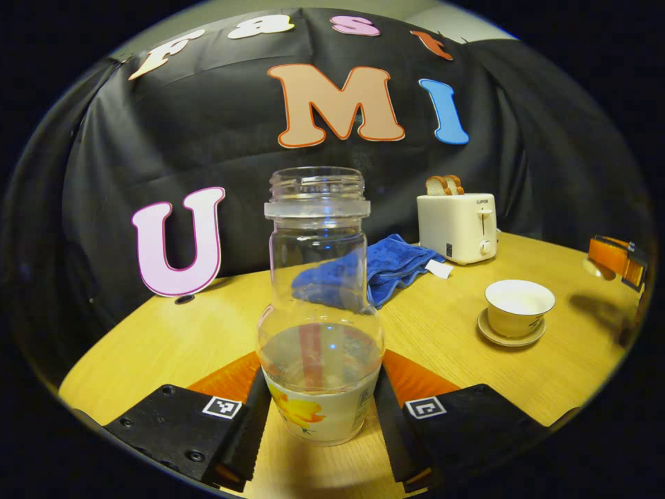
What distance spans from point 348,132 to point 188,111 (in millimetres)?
492

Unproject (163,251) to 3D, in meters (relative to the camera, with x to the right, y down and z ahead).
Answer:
(-0.480, 0.005, 0.502)

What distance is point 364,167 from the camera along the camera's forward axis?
602mm

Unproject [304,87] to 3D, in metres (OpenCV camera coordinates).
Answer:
(-0.073, -0.507, 0.455)

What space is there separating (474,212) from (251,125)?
61.8cm

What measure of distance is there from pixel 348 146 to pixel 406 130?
0.21 metres

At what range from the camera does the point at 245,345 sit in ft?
0.90

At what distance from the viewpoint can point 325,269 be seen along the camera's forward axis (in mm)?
84

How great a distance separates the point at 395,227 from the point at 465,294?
403 millimetres

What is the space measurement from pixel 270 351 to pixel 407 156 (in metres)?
0.70

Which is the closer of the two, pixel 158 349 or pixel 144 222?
pixel 158 349

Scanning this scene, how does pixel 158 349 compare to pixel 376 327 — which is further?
pixel 158 349

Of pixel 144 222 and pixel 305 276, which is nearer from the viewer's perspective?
pixel 305 276

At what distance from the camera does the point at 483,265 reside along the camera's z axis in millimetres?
425

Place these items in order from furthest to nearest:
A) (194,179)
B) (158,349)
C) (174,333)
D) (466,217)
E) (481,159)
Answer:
1. (481,159)
2. (194,179)
3. (466,217)
4. (174,333)
5. (158,349)

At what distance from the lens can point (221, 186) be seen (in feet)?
1.80

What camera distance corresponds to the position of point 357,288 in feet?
0.30

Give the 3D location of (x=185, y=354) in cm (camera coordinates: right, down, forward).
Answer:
(-22.1, 17.9, 24.5)

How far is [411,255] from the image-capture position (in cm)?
50.1

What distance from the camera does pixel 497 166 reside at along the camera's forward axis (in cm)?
64.6

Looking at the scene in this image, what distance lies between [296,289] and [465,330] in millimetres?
262

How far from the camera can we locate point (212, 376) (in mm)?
86

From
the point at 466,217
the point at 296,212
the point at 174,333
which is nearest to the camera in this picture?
the point at 296,212
